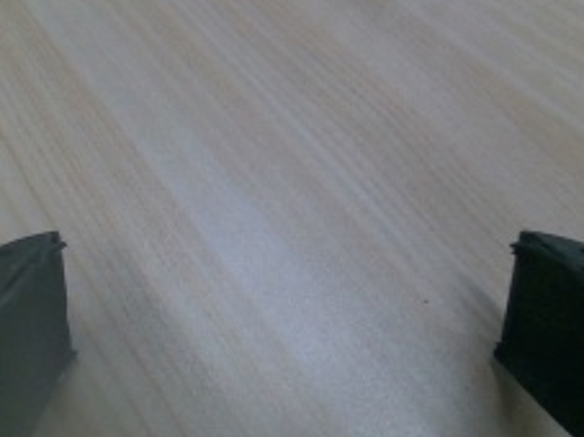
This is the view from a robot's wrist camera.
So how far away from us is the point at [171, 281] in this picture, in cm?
10.5
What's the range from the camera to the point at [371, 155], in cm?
12.3
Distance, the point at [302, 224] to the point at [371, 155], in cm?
2.3
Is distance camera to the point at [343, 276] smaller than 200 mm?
yep
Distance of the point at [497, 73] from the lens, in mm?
138
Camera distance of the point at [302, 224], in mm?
113
